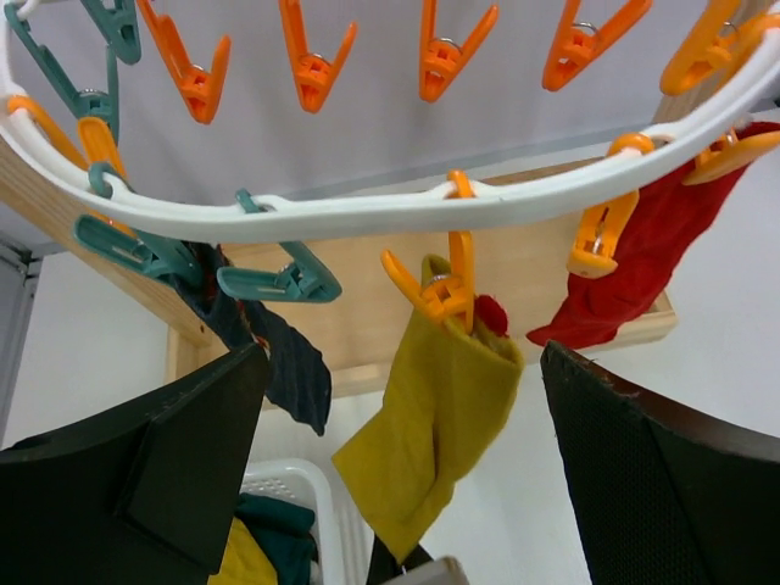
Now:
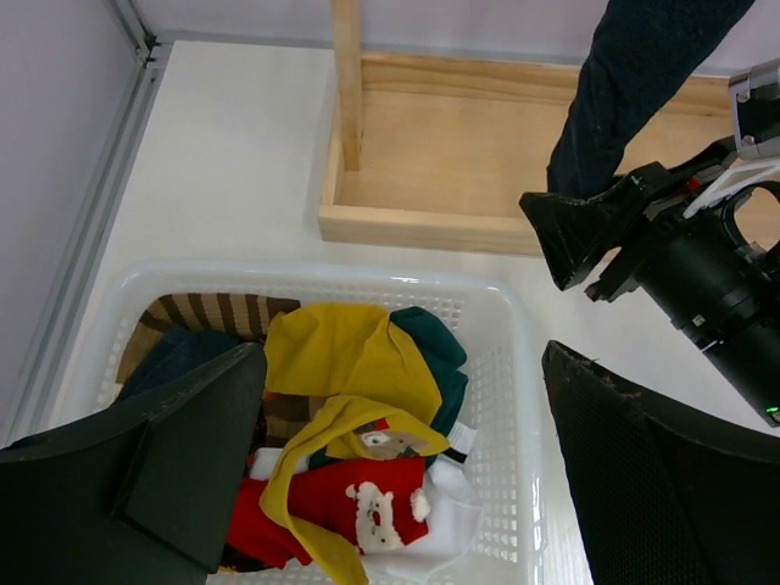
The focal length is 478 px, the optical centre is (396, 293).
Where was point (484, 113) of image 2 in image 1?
[318, 256]
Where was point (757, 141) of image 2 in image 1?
moved
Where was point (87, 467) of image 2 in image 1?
on the gripper
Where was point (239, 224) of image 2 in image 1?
hidden
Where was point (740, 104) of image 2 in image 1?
moved
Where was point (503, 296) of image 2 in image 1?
[305, 474]
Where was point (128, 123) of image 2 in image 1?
[14, 341]
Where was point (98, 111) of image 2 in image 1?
out of view
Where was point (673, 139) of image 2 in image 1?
[495, 235]
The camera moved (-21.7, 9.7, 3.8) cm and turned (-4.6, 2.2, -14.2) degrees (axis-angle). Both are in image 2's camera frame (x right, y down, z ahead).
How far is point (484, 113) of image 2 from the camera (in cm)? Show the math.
Same point in image 1: (318, 256)
Lens distortion: small
Without the rotation = (318, 256) rotated by (4.6, -2.2, 14.2) degrees = (315, 196)
Shift in x = 315 - 484 = -169 px
Pixels from centre = 315 - 396 = -81 px
Depth = (focal length * move right - pixels from centre * move ahead) / shift = (478 * (-21.7) - (-81) * 3.8) / (-169) = (-10372.6 - (-307.8)) / (-169) = -10064.8 / (-169) = 59.6 cm
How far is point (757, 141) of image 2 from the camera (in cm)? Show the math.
Same point in image 1: it moved, so can't triangulate
Depth by eye: about 20.9 cm
